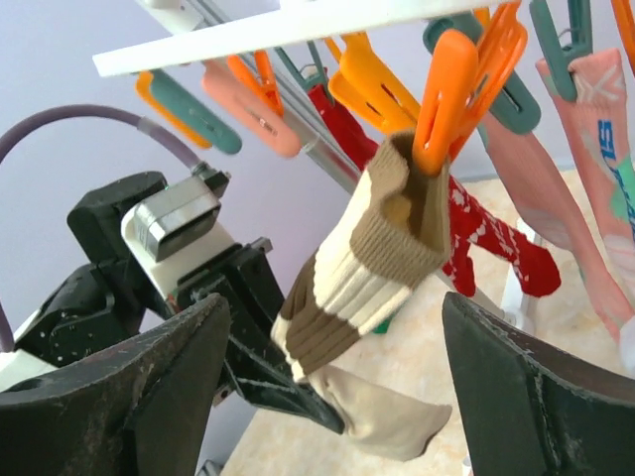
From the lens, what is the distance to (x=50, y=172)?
0.748 m

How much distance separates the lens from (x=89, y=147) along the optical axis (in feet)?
2.543

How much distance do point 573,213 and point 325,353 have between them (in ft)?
0.632

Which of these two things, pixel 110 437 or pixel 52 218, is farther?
pixel 52 218

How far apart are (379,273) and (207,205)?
0.123 metres

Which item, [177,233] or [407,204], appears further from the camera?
[177,233]

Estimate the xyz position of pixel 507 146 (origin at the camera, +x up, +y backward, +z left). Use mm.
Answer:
(60, -272, -124)

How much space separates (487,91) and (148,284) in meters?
0.283

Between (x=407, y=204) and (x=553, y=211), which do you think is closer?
(x=407, y=204)

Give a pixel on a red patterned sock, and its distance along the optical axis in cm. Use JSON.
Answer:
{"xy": [487, 233], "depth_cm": 29.5}

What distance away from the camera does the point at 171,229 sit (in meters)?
0.232

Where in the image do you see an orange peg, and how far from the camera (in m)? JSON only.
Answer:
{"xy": [463, 80], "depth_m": 0.120}

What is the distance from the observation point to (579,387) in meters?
0.067

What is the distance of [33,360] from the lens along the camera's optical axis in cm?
32.8

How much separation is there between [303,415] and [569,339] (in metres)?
0.374

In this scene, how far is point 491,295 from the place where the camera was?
61.1cm

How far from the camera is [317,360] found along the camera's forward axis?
22.7 centimetres

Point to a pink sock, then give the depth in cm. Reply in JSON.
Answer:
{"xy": [612, 189], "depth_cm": 22.2}

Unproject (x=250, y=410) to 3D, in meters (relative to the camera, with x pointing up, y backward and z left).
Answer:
(-0.367, -0.921, 0.141)

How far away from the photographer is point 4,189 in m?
0.718
